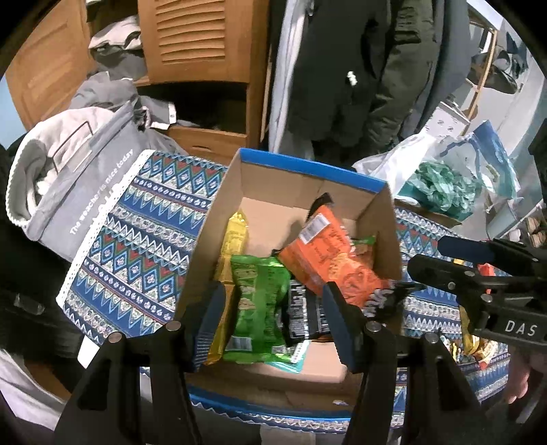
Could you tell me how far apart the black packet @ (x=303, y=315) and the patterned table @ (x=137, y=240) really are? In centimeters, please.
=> Approximately 30.3 centimeters.
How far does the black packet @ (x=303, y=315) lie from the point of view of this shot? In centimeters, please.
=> It's about 23.1 centimeters away.
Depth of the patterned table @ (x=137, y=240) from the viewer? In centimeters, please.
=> Around 31.9 centimeters.
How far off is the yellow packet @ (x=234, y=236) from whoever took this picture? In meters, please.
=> Maybe 0.289 meters.
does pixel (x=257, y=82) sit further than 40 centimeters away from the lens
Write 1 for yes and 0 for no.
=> 1
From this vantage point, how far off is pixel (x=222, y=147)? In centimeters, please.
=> That's 74.1 centimeters.
